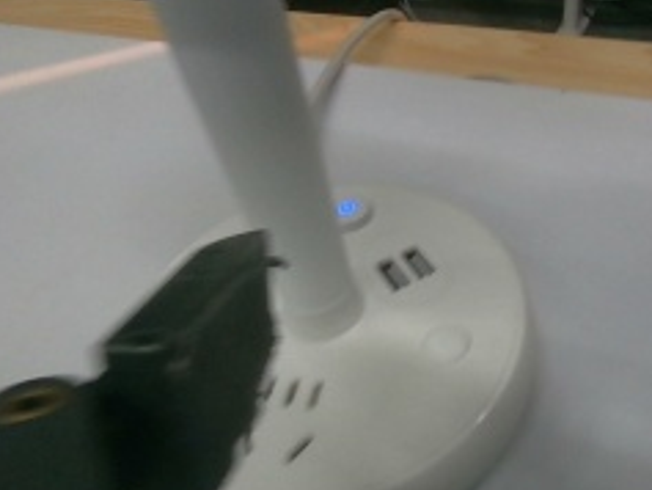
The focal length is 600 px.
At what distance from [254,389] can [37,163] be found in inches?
10.70

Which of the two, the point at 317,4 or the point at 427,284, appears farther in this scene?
the point at 317,4

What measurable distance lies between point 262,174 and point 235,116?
0.048 feet

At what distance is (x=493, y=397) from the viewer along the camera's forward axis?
0.467 ft

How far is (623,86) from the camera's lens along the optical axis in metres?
0.31

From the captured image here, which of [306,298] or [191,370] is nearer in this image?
[191,370]

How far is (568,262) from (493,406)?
0.09m

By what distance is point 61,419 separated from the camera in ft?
0.21

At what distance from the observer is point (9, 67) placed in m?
0.41

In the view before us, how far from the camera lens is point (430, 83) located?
30.9 cm

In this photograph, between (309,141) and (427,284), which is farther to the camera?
(427,284)

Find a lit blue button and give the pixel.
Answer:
(348, 207)

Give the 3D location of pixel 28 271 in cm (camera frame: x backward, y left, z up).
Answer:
(-25.9, 11.7, -1.0)

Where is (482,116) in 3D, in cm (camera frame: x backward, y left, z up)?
(-28.1, -7.6, 6.2)

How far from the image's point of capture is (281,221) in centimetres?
13.8

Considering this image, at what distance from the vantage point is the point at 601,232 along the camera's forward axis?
214mm

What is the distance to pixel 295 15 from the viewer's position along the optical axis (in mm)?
446

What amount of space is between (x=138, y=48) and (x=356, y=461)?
0.34m
